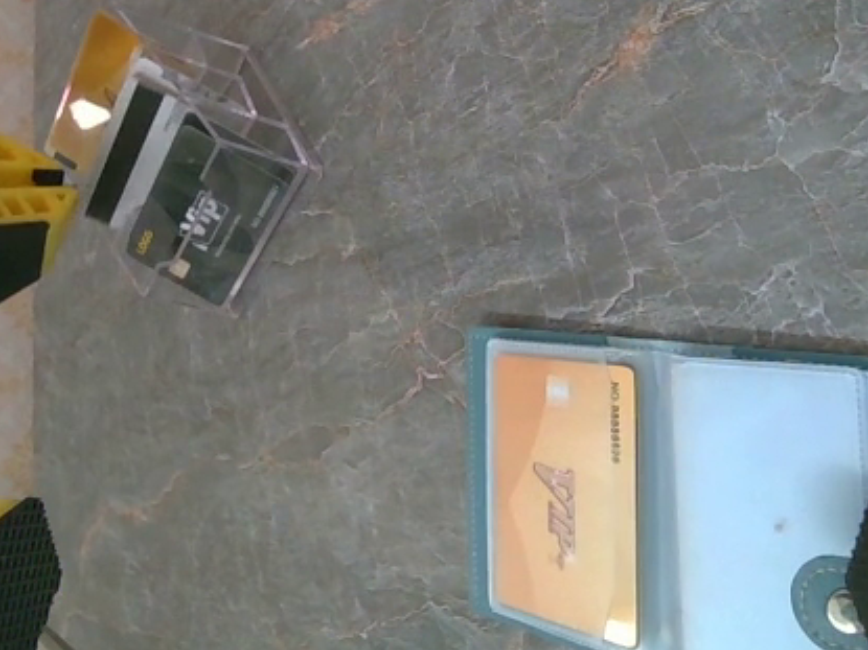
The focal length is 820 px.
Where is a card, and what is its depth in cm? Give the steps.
Position in the image: (561, 412)
Opposite edges: (565, 360), (565, 625)
Apparent size = 625 - 360 = 265 px
True size ≈ 8.6 cm
Depth = focal length · true size / apparent size = 820 · 8.6 / 265 = 26.6 cm
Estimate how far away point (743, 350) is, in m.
0.230
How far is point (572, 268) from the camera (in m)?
0.275
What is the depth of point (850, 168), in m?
0.213
